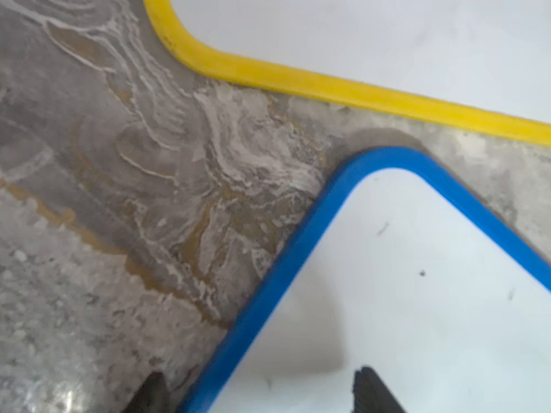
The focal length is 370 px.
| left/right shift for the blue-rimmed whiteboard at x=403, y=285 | right: 4.0 centimetres |
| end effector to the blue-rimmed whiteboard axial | 2.0 centimetres |
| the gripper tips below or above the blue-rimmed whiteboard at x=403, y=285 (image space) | below |
